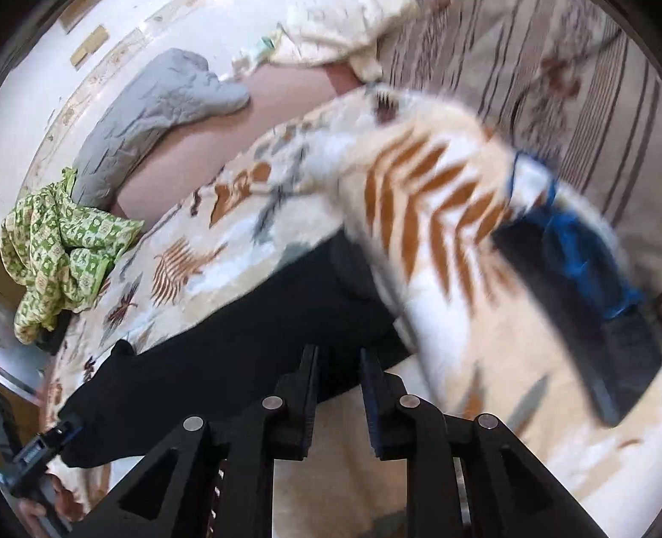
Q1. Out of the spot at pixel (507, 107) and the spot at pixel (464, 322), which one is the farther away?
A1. spot at pixel (507, 107)

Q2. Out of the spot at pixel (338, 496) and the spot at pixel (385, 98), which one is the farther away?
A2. spot at pixel (385, 98)

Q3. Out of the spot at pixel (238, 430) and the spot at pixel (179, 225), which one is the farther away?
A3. spot at pixel (179, 225)

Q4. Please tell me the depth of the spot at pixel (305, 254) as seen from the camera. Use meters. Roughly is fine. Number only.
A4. 0.22

